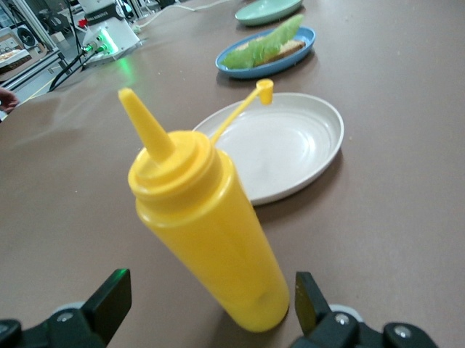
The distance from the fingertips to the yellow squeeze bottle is 76mm.
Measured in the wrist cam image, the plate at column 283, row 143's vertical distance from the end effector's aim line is 77mm up.
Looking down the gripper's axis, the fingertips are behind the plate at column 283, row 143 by 181mm.
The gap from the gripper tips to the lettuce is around 429mm.
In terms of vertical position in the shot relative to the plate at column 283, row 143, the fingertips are further down.
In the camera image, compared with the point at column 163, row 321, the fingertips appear higher.
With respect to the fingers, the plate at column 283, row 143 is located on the right.
